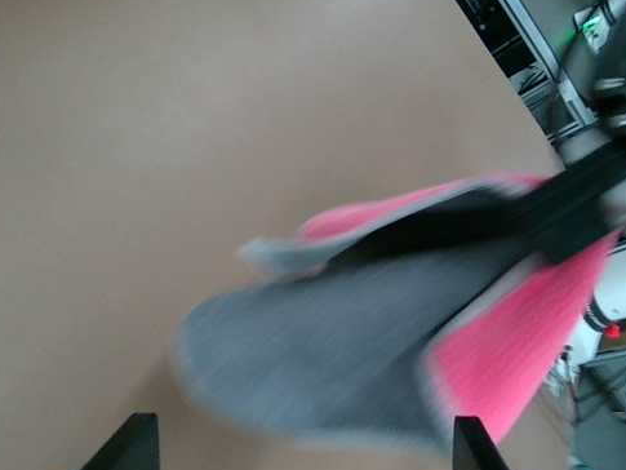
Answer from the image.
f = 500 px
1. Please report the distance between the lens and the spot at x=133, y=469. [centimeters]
The spot at x=133, y=469 sits about 13.5cm away.
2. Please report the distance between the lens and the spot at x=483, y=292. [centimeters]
The spot at x=483, y=292 sits about 22.7cm away.
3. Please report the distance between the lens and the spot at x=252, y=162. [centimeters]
The spot at x=252, y=162 sits about 63.4cm away.
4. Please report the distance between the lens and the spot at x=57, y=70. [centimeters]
The spot at x=57, y=70 sits about 51.0cm away.
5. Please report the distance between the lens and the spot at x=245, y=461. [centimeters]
The spot at x=245, y=461 sits about 49.3cm away.
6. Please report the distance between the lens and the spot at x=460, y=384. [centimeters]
The spot at x=460, y=384 sits about 21.7cm away.
